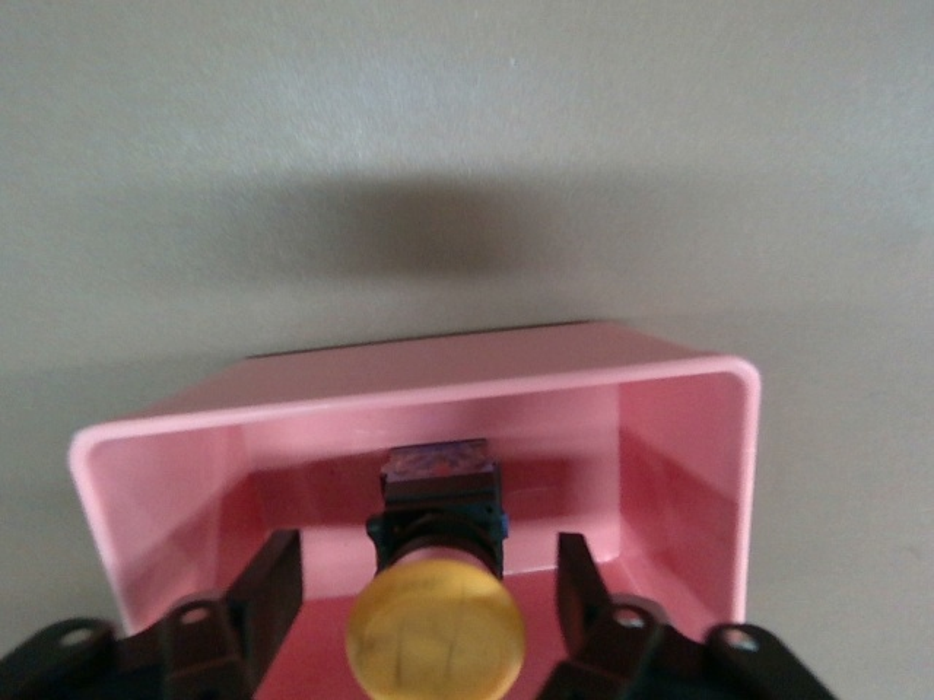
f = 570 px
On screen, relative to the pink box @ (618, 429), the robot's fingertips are lower.
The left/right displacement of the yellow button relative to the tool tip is 0.003 meters to the right.
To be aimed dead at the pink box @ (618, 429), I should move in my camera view up.
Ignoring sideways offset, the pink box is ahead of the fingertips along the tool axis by 0.040 meters.
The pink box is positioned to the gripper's right.
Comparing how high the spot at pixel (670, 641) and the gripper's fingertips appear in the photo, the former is lower.
